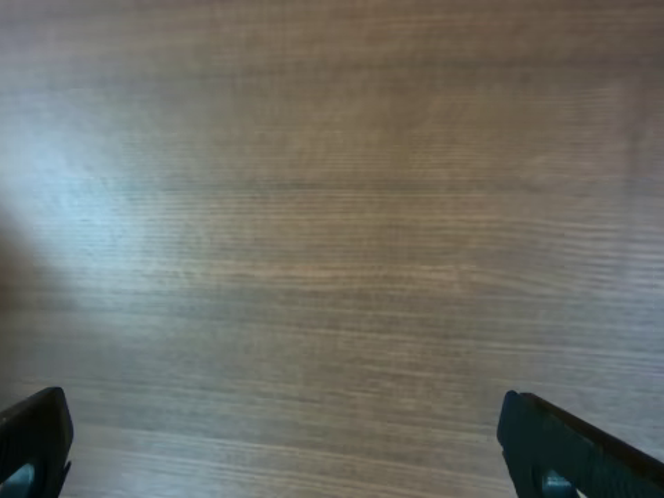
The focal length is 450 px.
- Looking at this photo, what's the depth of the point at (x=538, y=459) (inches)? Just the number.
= 3.4
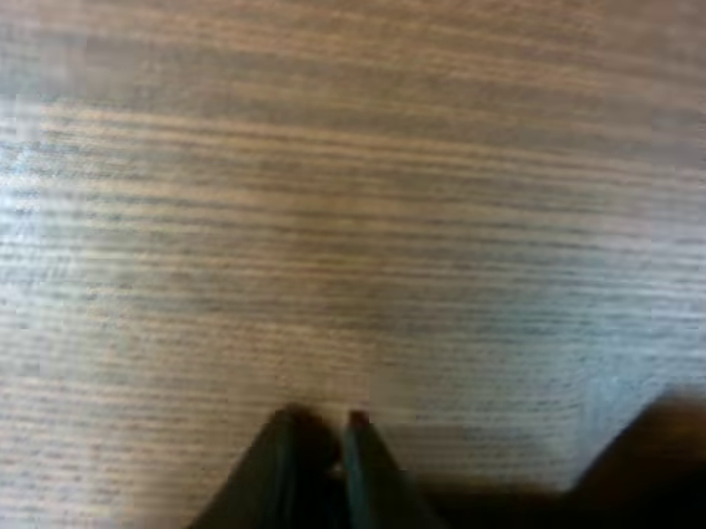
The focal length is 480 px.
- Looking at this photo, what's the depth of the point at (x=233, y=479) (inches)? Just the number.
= 2.6
